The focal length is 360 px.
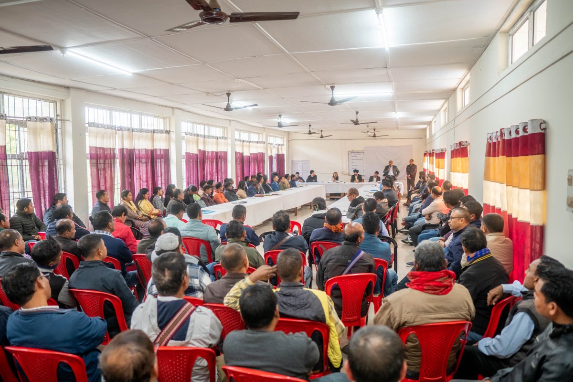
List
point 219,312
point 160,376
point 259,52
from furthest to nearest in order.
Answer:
1. point 259,52
2. point 219,312
3. point 160,376

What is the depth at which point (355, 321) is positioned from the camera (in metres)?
2.82

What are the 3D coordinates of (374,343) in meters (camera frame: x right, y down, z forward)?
(0.28, 0.48, 1.14)

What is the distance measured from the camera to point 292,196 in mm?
10320

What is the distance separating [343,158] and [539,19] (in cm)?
1436

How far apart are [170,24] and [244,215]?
2.17 m

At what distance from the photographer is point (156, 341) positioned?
5.59 feet

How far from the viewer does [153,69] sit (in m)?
5.21

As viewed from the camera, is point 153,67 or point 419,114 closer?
point 153,67

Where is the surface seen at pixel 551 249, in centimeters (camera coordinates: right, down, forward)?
(194, 43, 265)

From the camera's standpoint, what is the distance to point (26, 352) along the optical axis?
5.22ft

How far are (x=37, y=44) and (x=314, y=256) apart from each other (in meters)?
3.85

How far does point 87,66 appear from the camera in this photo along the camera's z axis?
16.2 ft

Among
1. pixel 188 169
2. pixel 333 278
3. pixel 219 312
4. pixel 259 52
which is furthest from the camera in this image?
pixel 188 169

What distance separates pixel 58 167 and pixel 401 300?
6.66m

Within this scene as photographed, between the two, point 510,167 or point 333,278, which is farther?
point 510,167

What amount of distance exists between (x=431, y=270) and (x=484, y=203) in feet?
8.80

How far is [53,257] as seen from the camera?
8.14 ft

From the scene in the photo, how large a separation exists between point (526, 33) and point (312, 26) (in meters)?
2.06

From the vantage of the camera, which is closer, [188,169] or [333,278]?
[333,278]

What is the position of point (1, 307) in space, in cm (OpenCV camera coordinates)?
(-161, 66, 204)

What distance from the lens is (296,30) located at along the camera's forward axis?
366 cm

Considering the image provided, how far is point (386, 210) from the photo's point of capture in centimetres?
623
